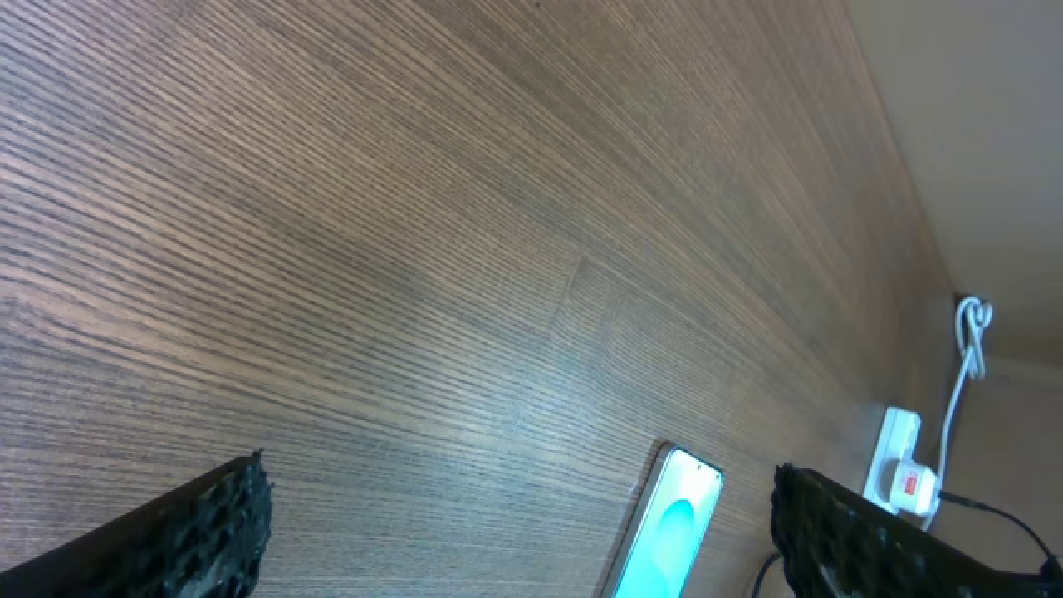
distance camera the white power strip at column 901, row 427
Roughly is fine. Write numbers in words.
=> Twenty-three inches
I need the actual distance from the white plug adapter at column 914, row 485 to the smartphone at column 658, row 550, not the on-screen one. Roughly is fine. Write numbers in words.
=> Fifteen inches
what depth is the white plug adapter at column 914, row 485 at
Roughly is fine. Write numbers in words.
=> Twenty-one inches
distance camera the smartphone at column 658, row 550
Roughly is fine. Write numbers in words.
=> Twelve inches
